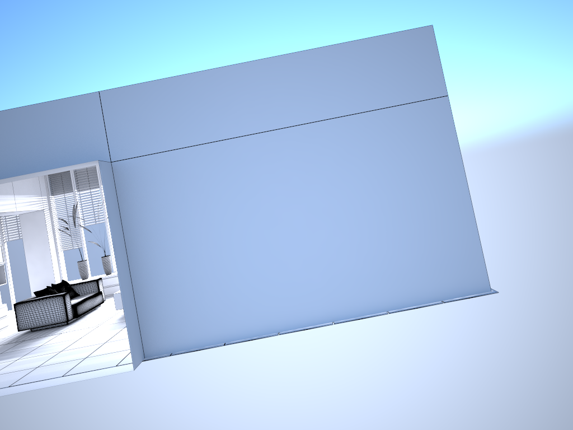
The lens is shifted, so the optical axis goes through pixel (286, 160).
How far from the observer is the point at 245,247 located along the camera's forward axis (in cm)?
552

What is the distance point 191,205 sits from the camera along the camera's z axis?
5565mm

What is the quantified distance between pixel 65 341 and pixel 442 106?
6.15 meters

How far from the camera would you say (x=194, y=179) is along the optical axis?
5583 millimetres

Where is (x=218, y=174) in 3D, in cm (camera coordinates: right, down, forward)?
(-77, 17, 558)

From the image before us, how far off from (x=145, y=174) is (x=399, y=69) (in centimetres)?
312

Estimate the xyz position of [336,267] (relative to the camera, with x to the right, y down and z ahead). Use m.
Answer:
(0.55, 1.19, 5.48)

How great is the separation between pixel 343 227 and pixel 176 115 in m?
2.28

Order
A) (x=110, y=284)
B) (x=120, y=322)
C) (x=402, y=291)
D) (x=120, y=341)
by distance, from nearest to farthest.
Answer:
1. (x=402, y=291)
2. (x=120, y=341)
3. (x=120, y=322)
4. (x=110, y=284)

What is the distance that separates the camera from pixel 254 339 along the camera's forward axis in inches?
212

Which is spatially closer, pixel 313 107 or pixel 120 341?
pixel 313 107

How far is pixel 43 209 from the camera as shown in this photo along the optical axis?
1154cm

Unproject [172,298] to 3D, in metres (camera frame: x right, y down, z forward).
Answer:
(-1.27, 1.54, 5.50)

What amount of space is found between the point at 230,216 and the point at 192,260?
0.64 m

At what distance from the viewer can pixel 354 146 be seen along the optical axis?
5.57 meters

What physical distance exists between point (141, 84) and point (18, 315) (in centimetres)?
530

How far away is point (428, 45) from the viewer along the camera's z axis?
562cm

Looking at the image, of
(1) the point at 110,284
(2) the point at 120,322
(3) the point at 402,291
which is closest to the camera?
(3) the point at 402,291

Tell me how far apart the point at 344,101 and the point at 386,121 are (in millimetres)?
526

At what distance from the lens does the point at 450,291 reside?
5437mm

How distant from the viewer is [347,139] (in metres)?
5.57

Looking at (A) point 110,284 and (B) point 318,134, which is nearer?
(B) point 318,134
